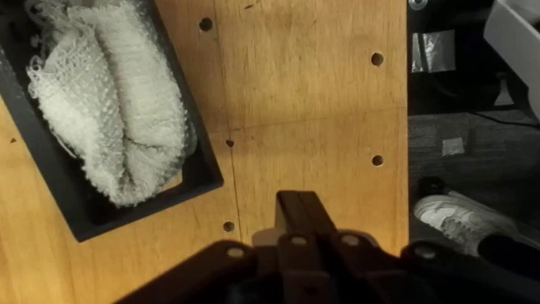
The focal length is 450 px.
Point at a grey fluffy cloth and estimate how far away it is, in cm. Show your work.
Pixel: (103, 87)
Opposite edges: (43, 112), (166, 59)
Apparent span = √((166 − 43)² + (112 − 59)²) = 134 px
True span ≈ 6.4 cm
Distance from the camera = focal length × true span / apparent span = 450 × 6.4 / 134 = 21.5 cm
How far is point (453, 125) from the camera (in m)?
1.300
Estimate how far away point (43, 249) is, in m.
0.367
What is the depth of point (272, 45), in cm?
34.0
